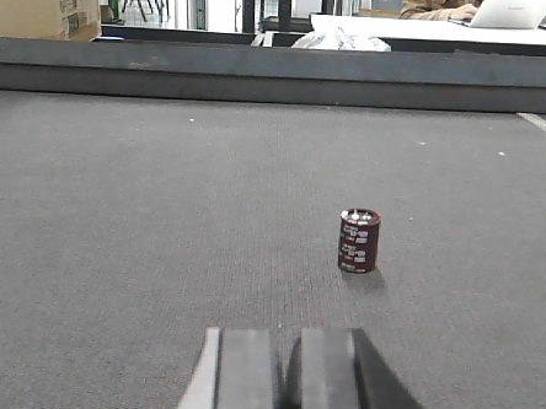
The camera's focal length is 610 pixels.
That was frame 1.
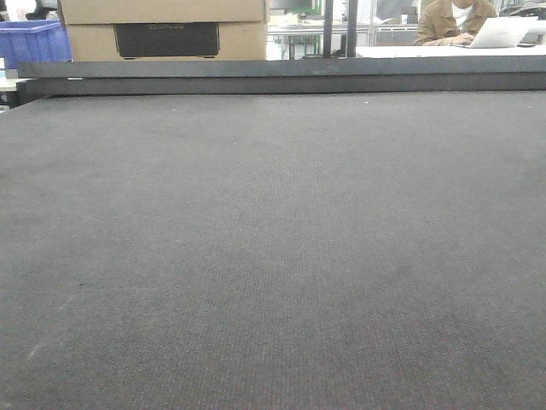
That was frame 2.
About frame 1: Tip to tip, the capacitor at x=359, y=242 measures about 48 millimetres.
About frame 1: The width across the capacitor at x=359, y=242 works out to 29 millimetres.
